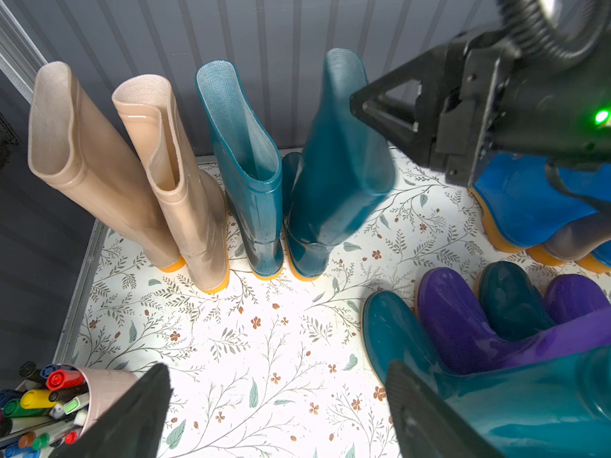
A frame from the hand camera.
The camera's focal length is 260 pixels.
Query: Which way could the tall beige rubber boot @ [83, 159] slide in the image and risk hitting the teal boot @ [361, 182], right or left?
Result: Right
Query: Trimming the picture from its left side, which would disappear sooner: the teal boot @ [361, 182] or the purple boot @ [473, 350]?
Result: The teal boot
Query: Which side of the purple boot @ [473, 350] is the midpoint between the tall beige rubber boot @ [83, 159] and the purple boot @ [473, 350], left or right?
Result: Left
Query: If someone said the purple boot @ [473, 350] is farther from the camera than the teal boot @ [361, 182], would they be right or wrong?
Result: Right
